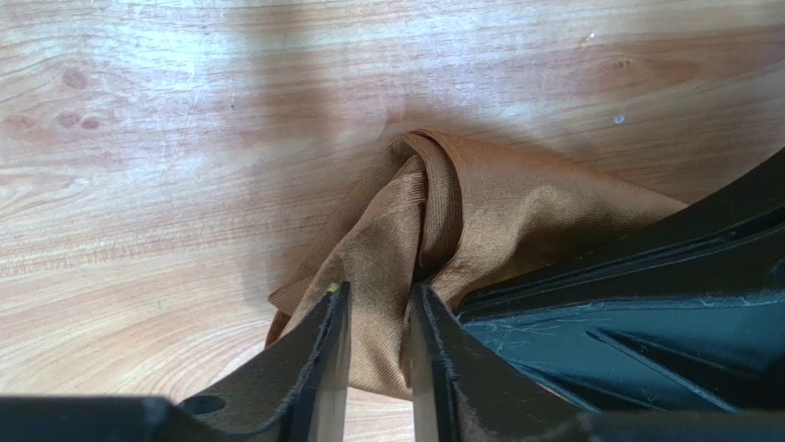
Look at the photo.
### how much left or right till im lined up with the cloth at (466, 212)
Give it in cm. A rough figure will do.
2 right

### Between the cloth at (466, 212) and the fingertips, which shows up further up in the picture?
the cloth at (466, 212)

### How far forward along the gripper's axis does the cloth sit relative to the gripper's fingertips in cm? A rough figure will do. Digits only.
1

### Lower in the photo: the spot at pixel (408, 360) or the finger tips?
the spot at pixel (408, 360)

